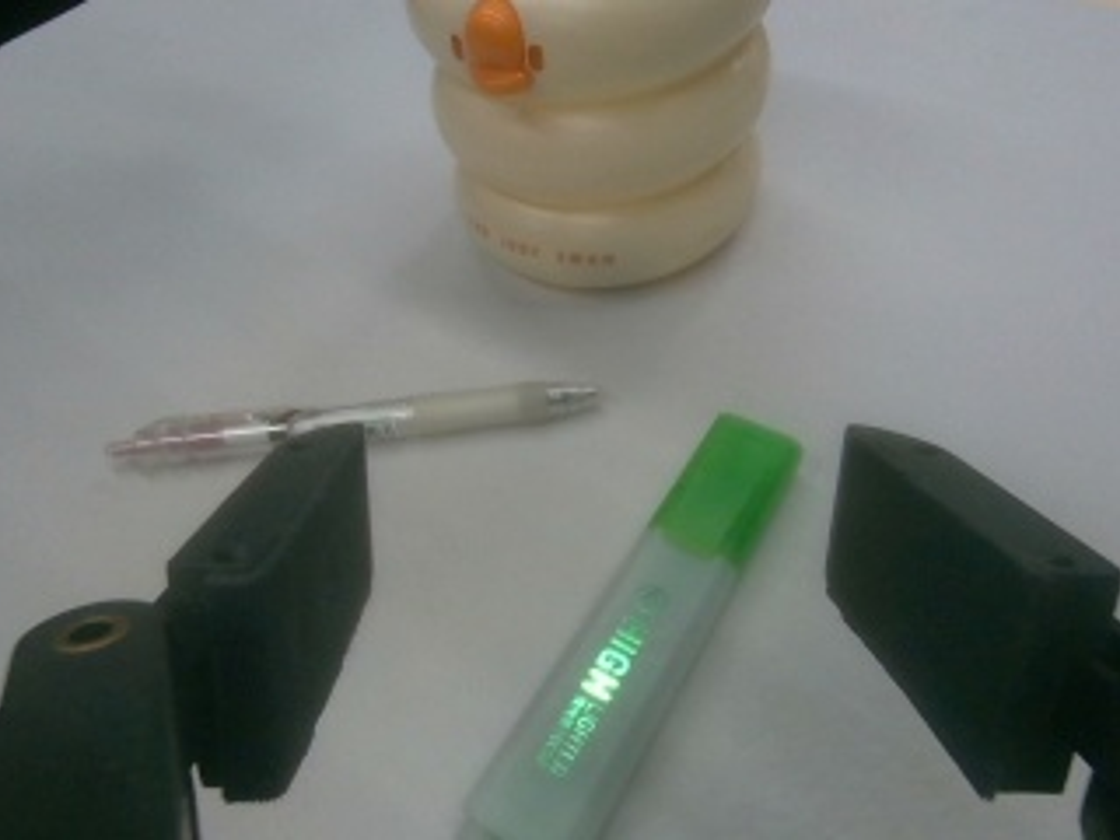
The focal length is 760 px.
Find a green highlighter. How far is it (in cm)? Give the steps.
Location: (635, 638)
Edge pixels: (590, 615), (687, 678)
Span in the image = sqrt((687 - 590)^2 + (678 - 615)^2) = 116 px
Physical span ≈ 2.4 cm
Distance = focal length * physical span / span in the image = 760 * 2.4 / 116 = 15.7 cm
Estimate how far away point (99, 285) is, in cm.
28.8
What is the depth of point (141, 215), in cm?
31.4
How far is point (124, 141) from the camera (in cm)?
35.4
